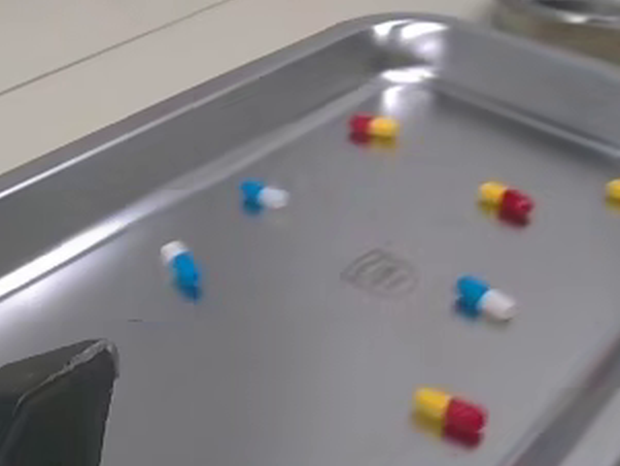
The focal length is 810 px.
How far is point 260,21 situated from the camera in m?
0.45

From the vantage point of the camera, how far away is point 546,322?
252 mm

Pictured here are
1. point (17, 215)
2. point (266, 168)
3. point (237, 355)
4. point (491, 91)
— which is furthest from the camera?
point (491, 91)

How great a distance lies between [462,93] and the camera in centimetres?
37.8

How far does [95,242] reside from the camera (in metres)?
0.28

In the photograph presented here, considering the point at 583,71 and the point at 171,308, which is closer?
the point at 171,308

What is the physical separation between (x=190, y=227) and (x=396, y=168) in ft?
0.29

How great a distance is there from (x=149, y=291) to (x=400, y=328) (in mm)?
81

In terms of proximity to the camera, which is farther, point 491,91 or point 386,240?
point 491,91

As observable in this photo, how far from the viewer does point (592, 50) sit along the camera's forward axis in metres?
0.39

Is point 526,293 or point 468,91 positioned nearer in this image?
point 526,293

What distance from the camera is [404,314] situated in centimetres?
25.5

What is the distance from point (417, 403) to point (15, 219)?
14.4cm

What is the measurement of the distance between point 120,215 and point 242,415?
0.344 feet

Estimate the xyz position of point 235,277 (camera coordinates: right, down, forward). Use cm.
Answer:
(-2.4, 1.5, 26.9)

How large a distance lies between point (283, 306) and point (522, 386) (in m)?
0.08

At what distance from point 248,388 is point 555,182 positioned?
0.523 feet

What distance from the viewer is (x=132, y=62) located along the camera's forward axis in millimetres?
410

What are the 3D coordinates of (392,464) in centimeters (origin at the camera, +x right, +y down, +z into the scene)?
(2.1, 6.0, 20.7)

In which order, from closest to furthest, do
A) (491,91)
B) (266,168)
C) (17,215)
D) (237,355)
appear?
(237,355) → (17,215) → (266,168) → (491,91)

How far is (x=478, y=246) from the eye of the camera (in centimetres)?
28.5

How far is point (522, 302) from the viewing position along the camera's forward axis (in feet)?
0.85

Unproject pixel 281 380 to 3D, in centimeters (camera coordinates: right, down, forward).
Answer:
(-0.8, 4.3, 23.2)
